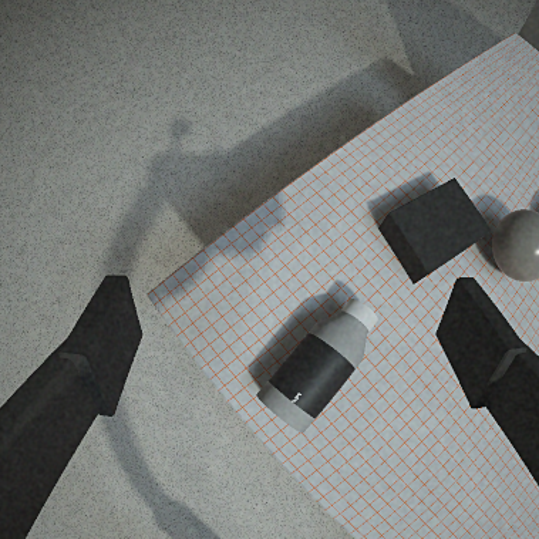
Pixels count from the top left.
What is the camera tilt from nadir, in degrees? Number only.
16
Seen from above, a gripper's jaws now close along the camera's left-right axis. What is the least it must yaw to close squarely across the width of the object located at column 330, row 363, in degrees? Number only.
44
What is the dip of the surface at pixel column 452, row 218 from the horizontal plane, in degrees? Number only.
0
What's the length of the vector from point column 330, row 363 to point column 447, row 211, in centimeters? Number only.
17.9
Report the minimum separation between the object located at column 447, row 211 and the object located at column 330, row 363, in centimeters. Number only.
5.9
